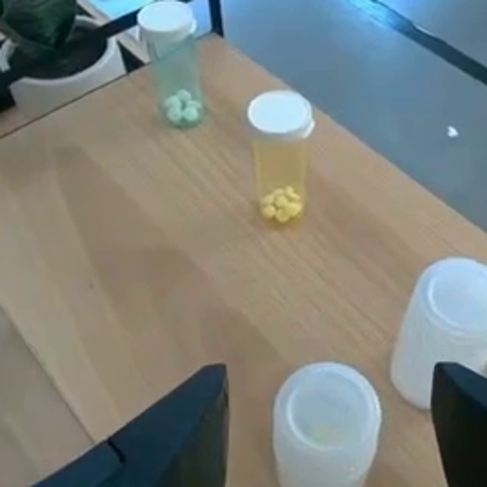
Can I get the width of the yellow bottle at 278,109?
2.3 centimetres
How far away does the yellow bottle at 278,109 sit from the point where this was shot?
24.2 centimetres
